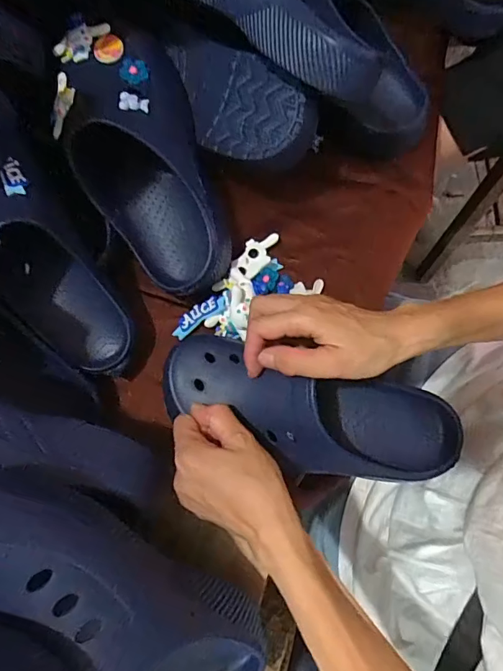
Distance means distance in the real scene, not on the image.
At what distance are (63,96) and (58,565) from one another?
0.393m

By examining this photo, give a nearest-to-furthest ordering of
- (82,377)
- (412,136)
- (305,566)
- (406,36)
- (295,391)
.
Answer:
(305,566) < (295,391) < (82,377) < (412,136) < (406,36)

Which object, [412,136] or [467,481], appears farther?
[412,136]

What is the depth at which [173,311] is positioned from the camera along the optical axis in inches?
18.95

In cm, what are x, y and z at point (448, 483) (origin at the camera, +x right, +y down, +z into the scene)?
(17.8, 13.4, 41.7)

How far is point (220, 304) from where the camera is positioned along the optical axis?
0.456 meters

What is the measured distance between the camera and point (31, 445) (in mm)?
304

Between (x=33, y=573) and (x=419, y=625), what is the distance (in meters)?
0.357

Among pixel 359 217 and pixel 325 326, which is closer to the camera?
pixel 325 326

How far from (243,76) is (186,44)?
8.3cm

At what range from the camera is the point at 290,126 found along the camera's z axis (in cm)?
40.4

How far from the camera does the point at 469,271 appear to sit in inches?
46.37

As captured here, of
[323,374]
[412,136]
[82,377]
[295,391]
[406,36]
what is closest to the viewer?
[323,374]

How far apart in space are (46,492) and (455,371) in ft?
1.451

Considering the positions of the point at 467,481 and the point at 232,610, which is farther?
the point at 467,481

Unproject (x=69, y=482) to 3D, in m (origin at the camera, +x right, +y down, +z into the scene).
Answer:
(-0.121, 0.098, 0.308)

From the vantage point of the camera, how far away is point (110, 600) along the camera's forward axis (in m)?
0.257

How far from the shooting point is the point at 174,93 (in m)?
0.454

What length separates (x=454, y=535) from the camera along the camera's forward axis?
0.399 m

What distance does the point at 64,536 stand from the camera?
259 millimetres

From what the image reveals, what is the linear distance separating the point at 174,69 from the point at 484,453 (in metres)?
0.478

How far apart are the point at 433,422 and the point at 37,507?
12.59 inches

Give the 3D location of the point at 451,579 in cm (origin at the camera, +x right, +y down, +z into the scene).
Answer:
(16.8, 20.5, 38.7)
